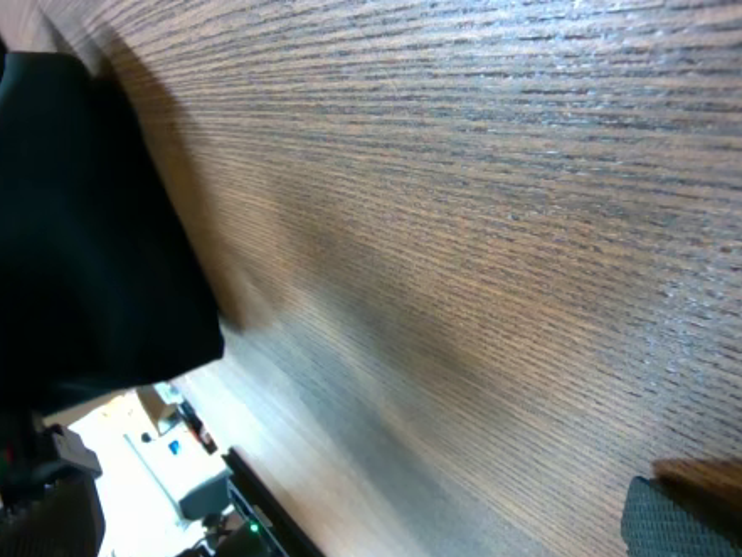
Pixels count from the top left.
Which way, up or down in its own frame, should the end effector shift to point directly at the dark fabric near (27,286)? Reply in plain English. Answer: In the gripper's frame, pointing straight at the dark fabric near (27,286) requires the gripper to move down.
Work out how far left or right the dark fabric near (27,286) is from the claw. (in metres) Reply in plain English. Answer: The sideways correction needed to align the end effector with the dark fabric near (27,286) is 0.158 m to the left.
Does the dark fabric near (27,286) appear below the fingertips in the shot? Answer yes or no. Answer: No.
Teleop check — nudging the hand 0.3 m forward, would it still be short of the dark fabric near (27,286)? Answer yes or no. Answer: no
